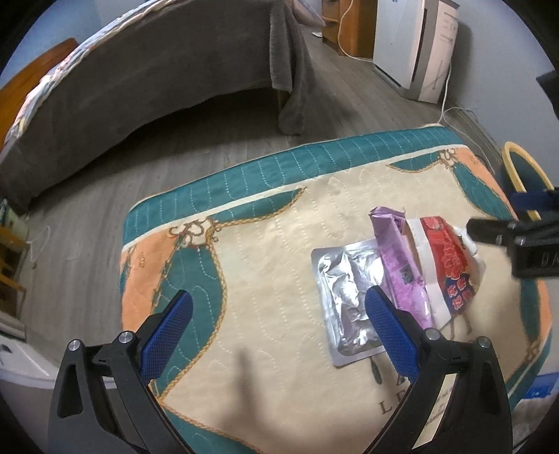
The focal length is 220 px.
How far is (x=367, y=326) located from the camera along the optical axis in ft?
0.464

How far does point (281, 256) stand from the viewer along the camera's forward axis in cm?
18.2

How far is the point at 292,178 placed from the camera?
21.0cm

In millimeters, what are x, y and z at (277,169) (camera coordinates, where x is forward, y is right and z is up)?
(215, -2, 63)

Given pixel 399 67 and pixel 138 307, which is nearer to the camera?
pixel 138 307

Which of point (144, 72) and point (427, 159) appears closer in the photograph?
point (427, 159)

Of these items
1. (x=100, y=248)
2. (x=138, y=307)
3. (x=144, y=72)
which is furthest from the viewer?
(x=100, y=248)

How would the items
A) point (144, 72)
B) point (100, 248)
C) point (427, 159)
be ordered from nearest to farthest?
point (427, 159) < point (144, 72) < point (100, 248)

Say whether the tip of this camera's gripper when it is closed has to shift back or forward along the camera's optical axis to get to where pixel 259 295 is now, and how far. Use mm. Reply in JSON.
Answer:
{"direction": "forward", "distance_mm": 38}

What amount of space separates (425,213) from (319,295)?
143 millimetres

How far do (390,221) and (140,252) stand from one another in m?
0.232

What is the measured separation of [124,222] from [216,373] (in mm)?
203

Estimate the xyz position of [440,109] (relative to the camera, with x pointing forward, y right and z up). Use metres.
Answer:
(0.698, 0.774, 0.589)

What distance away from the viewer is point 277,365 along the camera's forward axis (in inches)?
5.52

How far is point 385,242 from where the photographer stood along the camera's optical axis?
158 mm

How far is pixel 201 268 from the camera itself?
180 mm

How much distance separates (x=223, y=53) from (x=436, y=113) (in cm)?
90.4

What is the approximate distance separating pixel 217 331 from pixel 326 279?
97 mm

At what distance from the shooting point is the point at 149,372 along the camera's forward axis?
0.184ft

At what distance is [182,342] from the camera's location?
0.492 ft

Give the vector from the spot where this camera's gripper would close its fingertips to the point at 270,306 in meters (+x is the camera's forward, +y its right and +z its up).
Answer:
(0.033, -0.007, -0.025)

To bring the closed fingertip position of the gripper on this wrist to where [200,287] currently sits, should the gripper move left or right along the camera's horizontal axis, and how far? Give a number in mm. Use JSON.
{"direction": "left", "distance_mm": 69}

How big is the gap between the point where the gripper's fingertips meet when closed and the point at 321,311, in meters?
0.050

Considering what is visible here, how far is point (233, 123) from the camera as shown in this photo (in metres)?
0.665

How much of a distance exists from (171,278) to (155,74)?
0.597m

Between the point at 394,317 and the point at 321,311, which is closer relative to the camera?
the point at 394,317

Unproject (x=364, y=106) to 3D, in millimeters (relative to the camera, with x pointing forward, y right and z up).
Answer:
(681, 324, 476)
